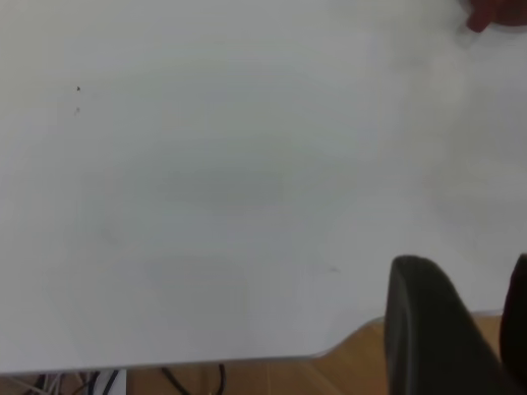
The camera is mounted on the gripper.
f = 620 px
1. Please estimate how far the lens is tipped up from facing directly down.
23°
